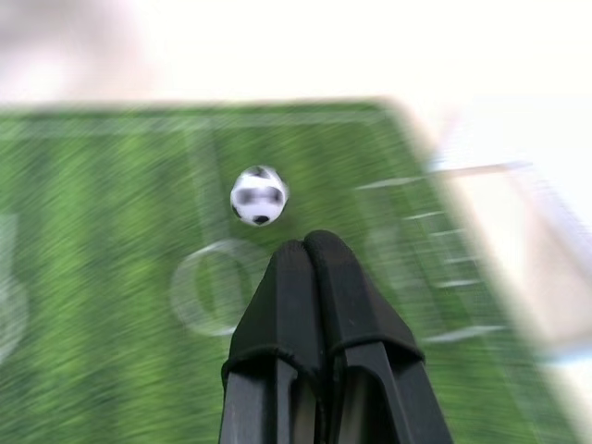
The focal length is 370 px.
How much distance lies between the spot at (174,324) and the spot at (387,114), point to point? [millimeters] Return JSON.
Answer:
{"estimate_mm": 183}
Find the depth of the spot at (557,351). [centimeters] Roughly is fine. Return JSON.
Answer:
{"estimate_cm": 17}
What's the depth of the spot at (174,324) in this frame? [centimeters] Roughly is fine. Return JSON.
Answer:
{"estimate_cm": 14}
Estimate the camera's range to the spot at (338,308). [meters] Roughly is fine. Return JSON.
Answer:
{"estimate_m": 0.06}
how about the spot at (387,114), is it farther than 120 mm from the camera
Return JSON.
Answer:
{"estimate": true}
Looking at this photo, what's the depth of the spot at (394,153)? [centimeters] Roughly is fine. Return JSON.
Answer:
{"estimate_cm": 22}
